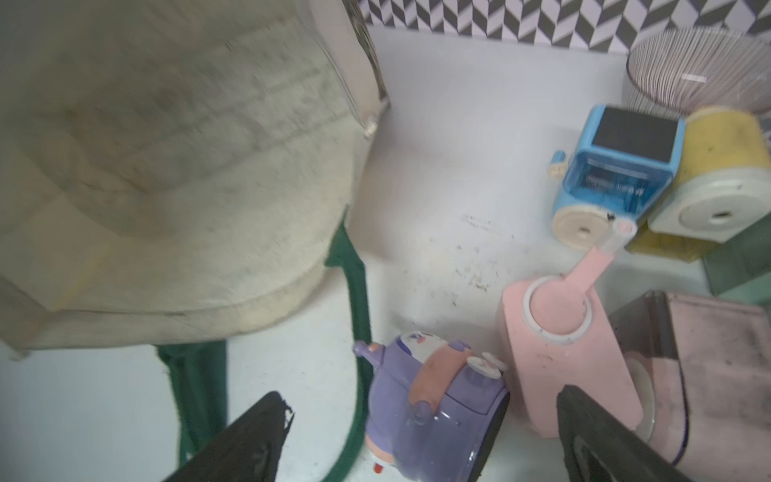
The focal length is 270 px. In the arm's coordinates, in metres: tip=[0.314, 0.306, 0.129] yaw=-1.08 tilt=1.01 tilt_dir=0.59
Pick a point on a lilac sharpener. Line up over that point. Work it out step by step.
Lilac sharpener: at (434, 400)
Going straight down, the gripper lands at: (415, 404)
Gap right in the picture ~ 0.009 m
Gap up in the picture ~ 0.002 m
Picture right, in the arm's axes = (cos(yaw), sin(yaw)) = (cos(-1.08), sin(-1.08)) = (0.471, -0.882)
Picture up, in the arm's axes = (-sin(yaw), cos(yaw)) = (0.882, 0.471)
Move = gap right * picture right + gap up * picture up = 0.009 * (0.471, -0.882) + 0.002 * (0.882, 0.471) = (0.006, -0.007) m
Goal = tip + move = (0.314, 0.306) + (0.006, -0.007) = (0.320, 0.299) m
Distance to move = sqrt(0.006**2 + (-0.007)**2) = 0.009 m
Lined up to begin with (within 0.02 m)? 0.009 < 0.02, so yes
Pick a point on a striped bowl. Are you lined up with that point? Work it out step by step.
Striped bowl: at (692, 70)
Going straight down, the gripper lands at: (415, 404)
Gap right in the picture ~ 0.273 m
Gap up in the picture ~ 0.265 m
Picture right, in the arm's axes = (cos(yaw), sin(yaw)) = (cos(-1.08), sin(-1.08)) = (0.471, -0.882)
Picture up, in the arm's axes = (-sin(yaw), cos(yaw)) = (0.882, 0.471)
Move = gap right * picture right + gap up * picture up = 0.273 * (0.471, -0.882) + 0.265 * (0.882, 0.471) = (0.362, -0.116) m
Goal = tip + move = (0.314, 0.306) + (0.362, -0.116) = (0.676, 0.190) m
Distance to move = sqrt(0.362**2 + (-0.116)**2) = 0.380 m
Lined up (within 0.02 m)? 0.380 >= 0.02, so no
